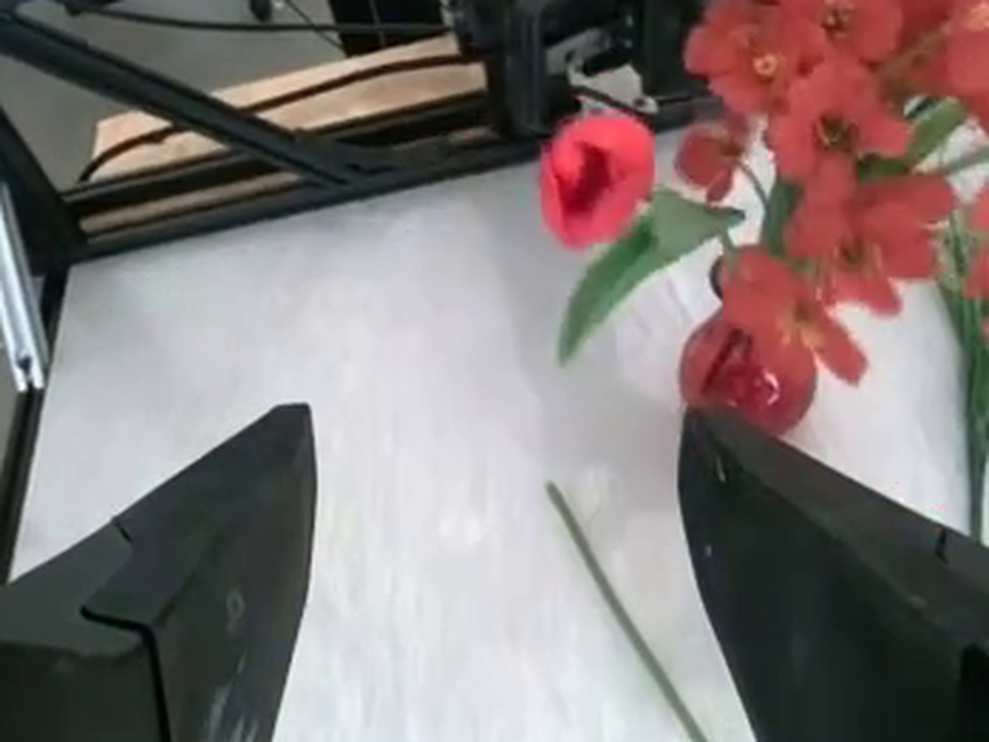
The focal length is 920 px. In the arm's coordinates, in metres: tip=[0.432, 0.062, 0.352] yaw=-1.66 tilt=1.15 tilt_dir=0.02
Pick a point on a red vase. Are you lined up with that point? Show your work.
Red vase: at (729, 383)
Going straight down, the gripper lands: below the picture
Offset right in the picture ≈ 0.081 m
Offset up in the picture ≈ 0.229 m
Picture right, in the arm's axes = (cos(yaw), sin(yaw)) = (cos(-1.66), sin(-1.66)) = (-0.089, -0.996)
Picture up, in the arm's axes = (-sin(yaw), cos(yaw)) = (0.996, -0.089)
Move = offset right × picture right + offset up × picture up = 0.081 × (-0.089, -0.996) + 0.229 × (0.996, -0.089) = (0.221, -0.101) m
Goal = tip + move = (0.432, 0.062) + (0.221, -0.101) = (0.653, -0.039) m
Distance to move = √(0.221² + (-0.101)²) = 0.243 m
Lined up (within 0.02 m)? 0.243 ≥ 0.02, so no
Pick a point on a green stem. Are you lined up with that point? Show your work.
Green stem: at (559, 502)
Going straight down, the gripper lands: below the picture
Offset right in the picture ≈ -0.014 m
Offset up in the picture ≈ 0.200 m
Picture right, in the arm's axes = (cos(yaw), sin(yaw)) = (cos(-1.66), sin(-1.66)) = (-0.089, -0.996)
Picture up, in the arm's axes = (-sin(yaw), cos(yaw)) = (0.996, -0.089)
Move = offset right × picture right + offset up × picture up = -0.014 × (-0.089, -0.996) + 0.200 × (0.996, -0.089) = (0.200, -0.004) m
Goal = tip + move = (0.432, 0.062) + (0.200, -0.004) = (0.632, 0.058) m
Distance to move = √(0.200² + (-0.004)²) = 0.200 m
Lined up (within 0.02 m)? 0.200 ≥ 0.02, so no
